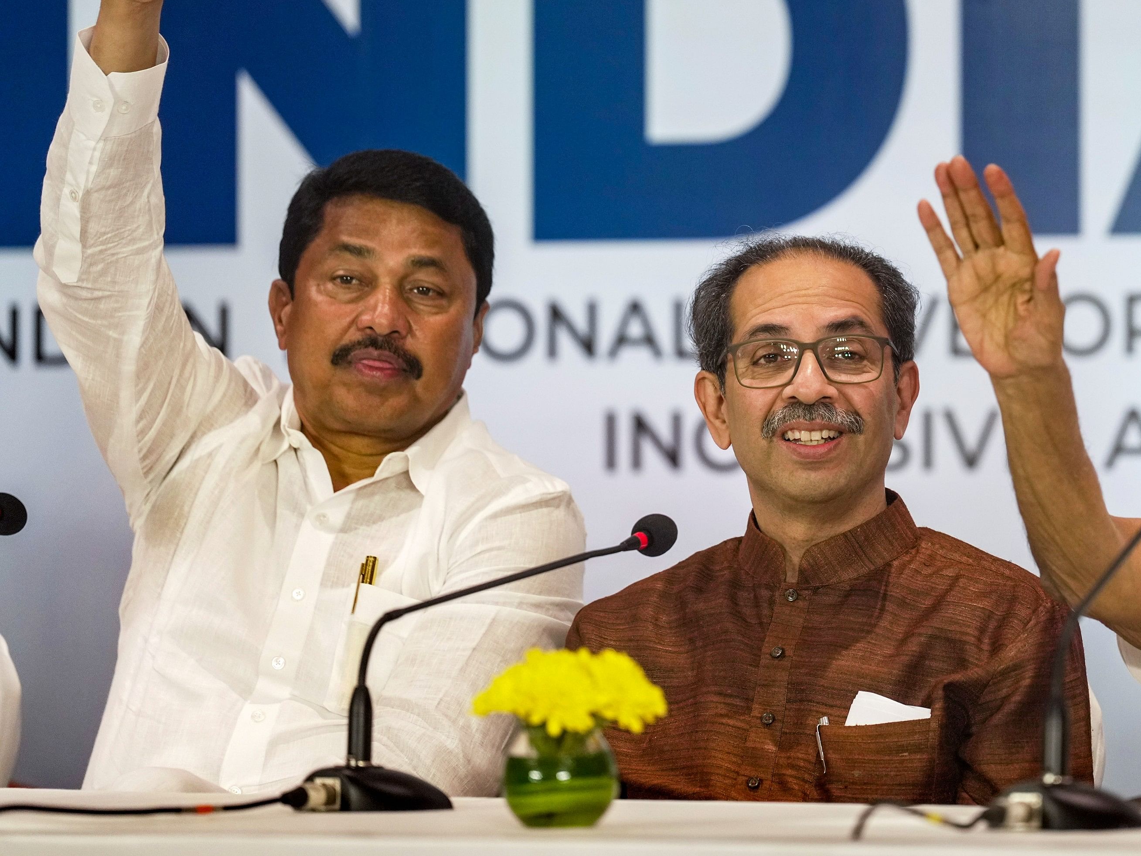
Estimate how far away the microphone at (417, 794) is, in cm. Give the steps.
Edges: (283, 801), (672, 520)
Physical size parallel to the image plane: about 32.5 cm
Size in the image = sqrt((672 - 283)^2 + (801 - 520)^2) = 480 px
Focal length: about 6570 px
Distance = focal length * physical size / size in the image = 6570 * 32.5 / 480 = 444.8 cm
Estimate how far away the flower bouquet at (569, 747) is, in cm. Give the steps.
Edges: (473, 710), (667, 710)
Physical size parallel to the image plane: about 12.9 cm
Size in the image = 667 - 473 = 194 px
Distance = focal length * physical size / size in the image = 6570 * 12.9 / 194 = 436.9 cm
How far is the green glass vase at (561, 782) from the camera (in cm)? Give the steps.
Edges: (503, 780), (618, 780)
Physical size parallel to the image plane: about 7.7 cm
Size in the image = 618 - 503 = 115 px
Distance = focal length * physical size / size in the image = 6570 * 7.7 / 115 = 439.9 cm
